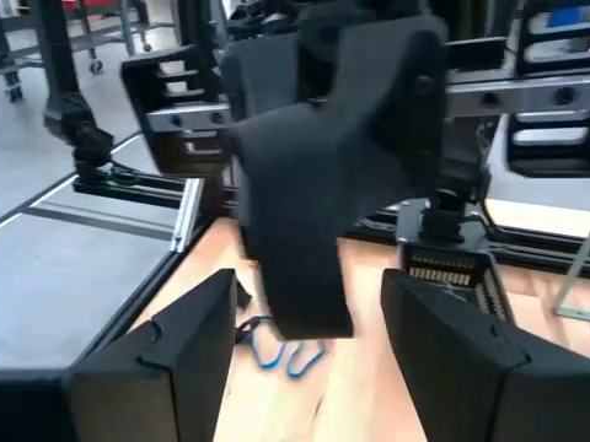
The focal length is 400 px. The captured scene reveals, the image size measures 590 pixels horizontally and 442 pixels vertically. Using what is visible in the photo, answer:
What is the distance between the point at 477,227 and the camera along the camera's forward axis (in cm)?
58.7

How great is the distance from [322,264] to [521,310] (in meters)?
0.503

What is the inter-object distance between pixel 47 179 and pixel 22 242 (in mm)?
693

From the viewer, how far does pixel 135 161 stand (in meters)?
2.773

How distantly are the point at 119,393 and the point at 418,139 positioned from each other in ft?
0.373

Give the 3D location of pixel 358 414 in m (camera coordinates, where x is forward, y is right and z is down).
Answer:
(0.383, 0.060, 0.184)

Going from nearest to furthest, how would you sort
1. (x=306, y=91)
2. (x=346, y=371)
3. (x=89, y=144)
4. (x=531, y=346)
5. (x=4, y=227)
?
(x=531, y=346), (x=306, y=91), (x=346, y=371), (x=89, y=144), (x=4, y=227)

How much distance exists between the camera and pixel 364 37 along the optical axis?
0.120 m

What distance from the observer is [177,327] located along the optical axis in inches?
2.75

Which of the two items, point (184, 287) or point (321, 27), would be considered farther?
point (184, 287)

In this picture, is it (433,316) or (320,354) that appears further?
(320,354)

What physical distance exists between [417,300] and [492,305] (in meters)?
0.436

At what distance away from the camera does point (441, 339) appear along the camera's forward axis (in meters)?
0.078

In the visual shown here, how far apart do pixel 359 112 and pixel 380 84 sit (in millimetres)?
13

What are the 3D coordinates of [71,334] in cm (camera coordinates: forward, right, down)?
(149.5, -85.9, 43.8)

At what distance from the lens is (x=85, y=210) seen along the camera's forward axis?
2231 millimetres

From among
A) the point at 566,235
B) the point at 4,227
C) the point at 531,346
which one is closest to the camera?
the point at 531,346

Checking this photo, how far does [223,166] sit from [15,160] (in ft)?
10.664

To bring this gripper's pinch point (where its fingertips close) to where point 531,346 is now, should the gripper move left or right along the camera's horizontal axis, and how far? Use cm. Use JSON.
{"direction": "right", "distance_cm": 3.3}

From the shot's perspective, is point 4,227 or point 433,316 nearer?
point 433,316

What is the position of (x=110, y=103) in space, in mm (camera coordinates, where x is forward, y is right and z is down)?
(3552, -1688, -1072)

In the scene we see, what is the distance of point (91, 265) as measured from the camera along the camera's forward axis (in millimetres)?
1828

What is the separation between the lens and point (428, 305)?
0.275 feet

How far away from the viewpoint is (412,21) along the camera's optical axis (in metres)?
0.116

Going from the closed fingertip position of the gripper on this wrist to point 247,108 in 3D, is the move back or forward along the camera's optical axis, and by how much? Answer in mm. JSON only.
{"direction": "forward", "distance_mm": 23}

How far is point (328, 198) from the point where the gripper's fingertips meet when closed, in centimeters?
2.6

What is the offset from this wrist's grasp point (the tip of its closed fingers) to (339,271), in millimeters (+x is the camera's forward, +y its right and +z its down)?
(-13, 5, -6)
